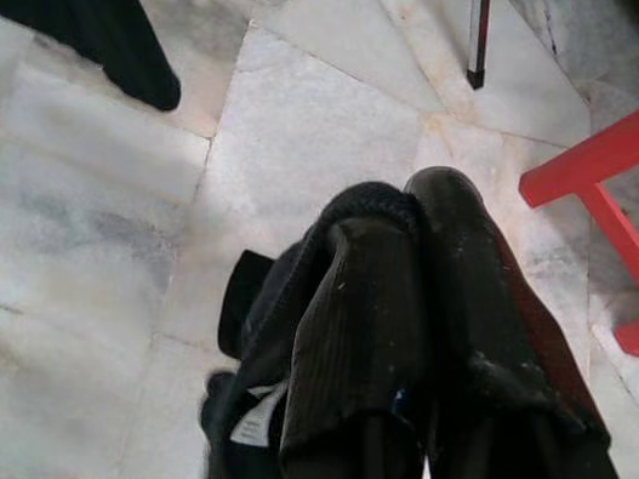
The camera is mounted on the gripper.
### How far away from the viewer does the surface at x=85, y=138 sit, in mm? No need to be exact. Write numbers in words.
seven hundred forty-one millimetres

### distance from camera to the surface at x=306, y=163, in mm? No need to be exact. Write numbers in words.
seven hundred seventy-two millimetres

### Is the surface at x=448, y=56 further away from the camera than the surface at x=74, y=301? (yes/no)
yes

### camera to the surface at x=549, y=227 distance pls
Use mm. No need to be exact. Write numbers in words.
eight hundred three millimetres

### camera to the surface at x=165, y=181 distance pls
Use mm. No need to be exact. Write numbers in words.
seven hundred thirty-six millimetres

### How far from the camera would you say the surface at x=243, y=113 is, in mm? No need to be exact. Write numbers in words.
seven hundred eighty-two millimetres

